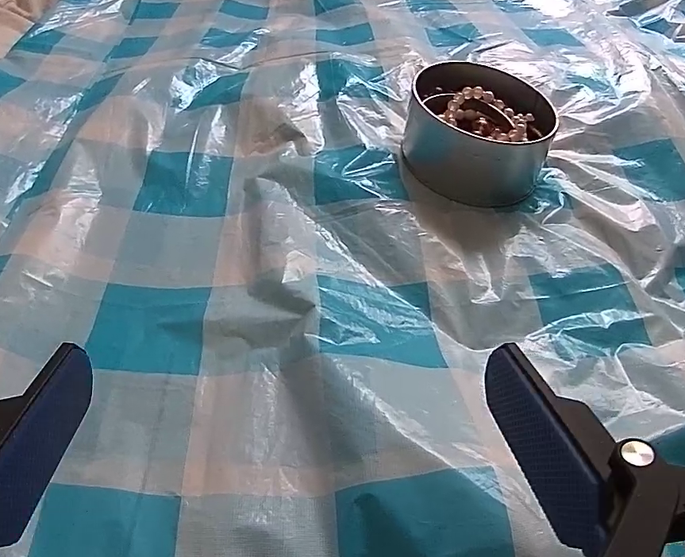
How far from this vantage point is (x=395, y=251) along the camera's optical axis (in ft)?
0.837

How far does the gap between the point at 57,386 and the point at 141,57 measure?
1.329 feet

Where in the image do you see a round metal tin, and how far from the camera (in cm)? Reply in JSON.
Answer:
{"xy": [479, 155], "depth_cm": 26.8}

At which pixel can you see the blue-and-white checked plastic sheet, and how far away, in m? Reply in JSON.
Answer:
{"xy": [209, 297], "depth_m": 0.234}

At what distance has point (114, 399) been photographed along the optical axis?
187 millimetres

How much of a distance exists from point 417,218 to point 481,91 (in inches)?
4.42

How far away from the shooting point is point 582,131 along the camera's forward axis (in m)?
0.327

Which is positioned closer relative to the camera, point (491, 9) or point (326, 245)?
point (326, 245)

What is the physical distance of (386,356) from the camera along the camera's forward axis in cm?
20.3

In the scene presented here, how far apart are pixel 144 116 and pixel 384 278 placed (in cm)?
21.2

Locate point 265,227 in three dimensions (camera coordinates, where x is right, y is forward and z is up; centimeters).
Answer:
(-4.2, 26.5, 2.8)

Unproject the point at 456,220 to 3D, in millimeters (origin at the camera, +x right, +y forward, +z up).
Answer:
(66, 276, 32)

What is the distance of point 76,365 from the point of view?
10.0 centimetres

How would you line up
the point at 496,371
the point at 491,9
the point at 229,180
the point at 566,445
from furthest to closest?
the point at 491,9
the point at 229,180
the point at 496,371
the point at 566,445

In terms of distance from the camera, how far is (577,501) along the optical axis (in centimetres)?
7.4

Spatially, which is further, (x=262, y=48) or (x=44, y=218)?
(x=262, y=48)

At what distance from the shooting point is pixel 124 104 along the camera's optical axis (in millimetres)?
322

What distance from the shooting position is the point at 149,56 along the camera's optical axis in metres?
0.396

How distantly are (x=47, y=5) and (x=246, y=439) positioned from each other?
0.582 m
